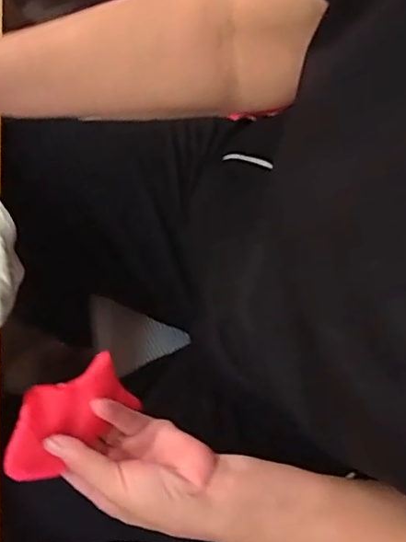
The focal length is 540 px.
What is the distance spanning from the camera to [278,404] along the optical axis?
0.372m

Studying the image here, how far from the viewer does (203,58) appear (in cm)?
38.5

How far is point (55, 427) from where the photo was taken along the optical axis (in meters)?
0.348

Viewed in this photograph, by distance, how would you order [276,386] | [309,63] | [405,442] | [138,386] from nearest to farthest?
[405,442] → [309,63] → [276,386] → [138,386]

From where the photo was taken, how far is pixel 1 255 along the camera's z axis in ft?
1.377

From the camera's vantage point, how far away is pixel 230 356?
17.59 inches

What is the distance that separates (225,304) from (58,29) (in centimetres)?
23.4

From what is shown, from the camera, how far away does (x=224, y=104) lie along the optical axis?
0.408 m

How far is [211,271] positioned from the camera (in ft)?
1.593

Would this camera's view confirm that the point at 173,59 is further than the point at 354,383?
Yes

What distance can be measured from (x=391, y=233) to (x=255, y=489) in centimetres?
18.1

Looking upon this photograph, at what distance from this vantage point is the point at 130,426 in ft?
1.215

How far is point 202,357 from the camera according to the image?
0.505 metres

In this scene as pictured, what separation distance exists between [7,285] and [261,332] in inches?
7.88

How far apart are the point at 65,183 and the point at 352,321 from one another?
0.967 feet

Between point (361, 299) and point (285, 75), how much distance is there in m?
0.168

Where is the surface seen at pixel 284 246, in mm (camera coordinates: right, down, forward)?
(45, -11, 333)

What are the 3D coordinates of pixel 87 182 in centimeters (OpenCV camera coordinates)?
(-10.4, -7.5, 48.9)

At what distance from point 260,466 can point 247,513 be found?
3.5 cm

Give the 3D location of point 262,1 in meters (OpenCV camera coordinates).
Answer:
(0.029, -0.146, 0.347)

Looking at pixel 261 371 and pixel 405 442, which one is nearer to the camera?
pixel 405 442

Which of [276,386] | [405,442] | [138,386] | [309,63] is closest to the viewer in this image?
[405,442]

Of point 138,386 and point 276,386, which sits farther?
point 138,386
